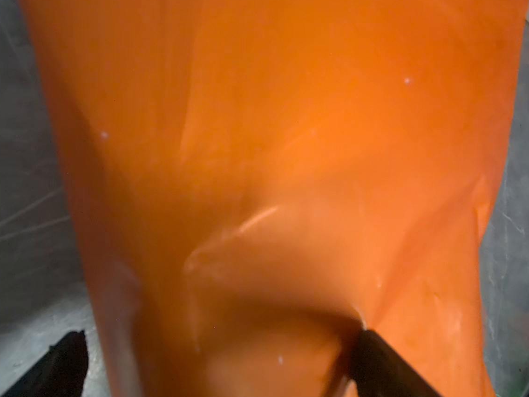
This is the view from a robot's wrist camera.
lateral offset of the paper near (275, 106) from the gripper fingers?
About 0.5 in right.

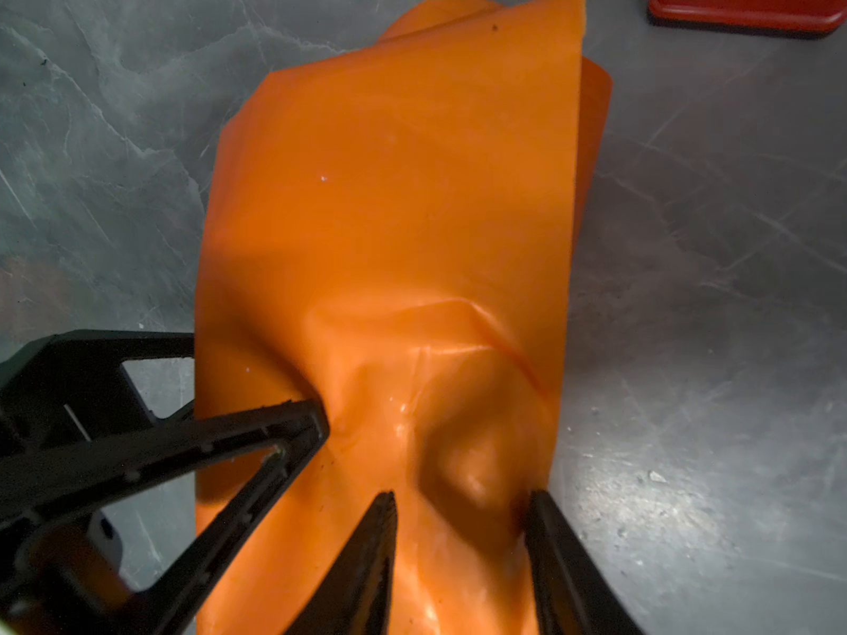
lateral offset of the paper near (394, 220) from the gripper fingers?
About 0.6 in left.

